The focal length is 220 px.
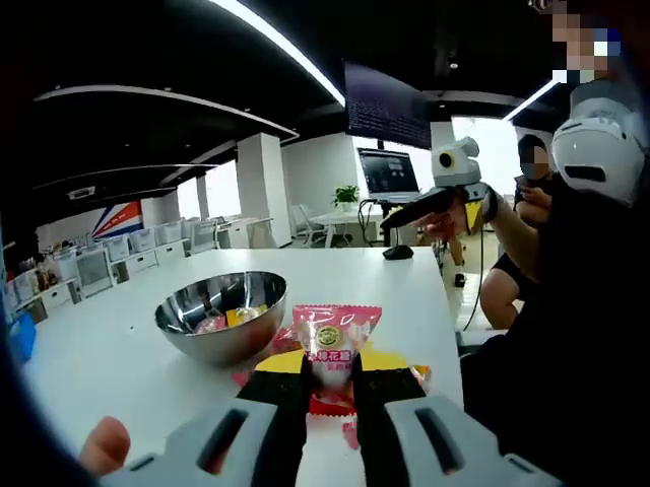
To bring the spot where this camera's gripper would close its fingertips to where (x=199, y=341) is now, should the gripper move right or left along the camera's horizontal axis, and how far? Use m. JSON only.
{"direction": "left", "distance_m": 0.130}

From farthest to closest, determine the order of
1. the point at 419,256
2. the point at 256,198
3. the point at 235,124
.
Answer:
1. the point at 256,198
2. the point at 235,124
3. the point at 419,256

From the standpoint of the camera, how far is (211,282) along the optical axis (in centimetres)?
32.4

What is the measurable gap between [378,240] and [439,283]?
359.9 centimetres

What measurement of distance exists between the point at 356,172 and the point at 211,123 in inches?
125.88

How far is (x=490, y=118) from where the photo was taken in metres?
3.144

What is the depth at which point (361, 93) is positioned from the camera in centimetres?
71.3

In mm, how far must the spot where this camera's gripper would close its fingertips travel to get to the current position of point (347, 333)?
27

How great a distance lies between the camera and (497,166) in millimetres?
3408

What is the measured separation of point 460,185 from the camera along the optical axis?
29.2 centimetres

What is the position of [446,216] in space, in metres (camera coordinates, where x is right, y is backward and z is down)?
(0.202, -0.339, -0.054)

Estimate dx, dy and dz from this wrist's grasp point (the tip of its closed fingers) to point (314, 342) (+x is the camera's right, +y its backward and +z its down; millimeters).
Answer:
(-7, 26, -3)

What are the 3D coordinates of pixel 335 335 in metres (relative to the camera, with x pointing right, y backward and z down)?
(0.001, -0.100, 0.044)

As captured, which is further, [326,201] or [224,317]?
[326,201]

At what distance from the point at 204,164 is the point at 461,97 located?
6.239 meters

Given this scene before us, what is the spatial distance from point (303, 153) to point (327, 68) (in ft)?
8.825

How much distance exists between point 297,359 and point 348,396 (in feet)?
0.102

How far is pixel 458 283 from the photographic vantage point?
1.965 metres

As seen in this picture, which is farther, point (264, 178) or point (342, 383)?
point (264, 178)

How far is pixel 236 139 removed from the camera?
4.027 m

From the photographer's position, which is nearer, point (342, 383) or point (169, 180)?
point (342, 383)

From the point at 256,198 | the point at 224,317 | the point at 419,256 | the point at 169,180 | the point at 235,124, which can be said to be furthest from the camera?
the point at 169,180

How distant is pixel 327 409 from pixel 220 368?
0.737ft

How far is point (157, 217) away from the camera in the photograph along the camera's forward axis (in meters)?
4.800

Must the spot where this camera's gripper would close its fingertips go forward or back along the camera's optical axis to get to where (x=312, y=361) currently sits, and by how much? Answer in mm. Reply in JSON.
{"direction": "back", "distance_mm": 32}

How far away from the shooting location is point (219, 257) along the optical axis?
0.907m

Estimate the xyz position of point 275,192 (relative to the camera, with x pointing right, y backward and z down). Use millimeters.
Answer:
(-1198, -4295, -1157)
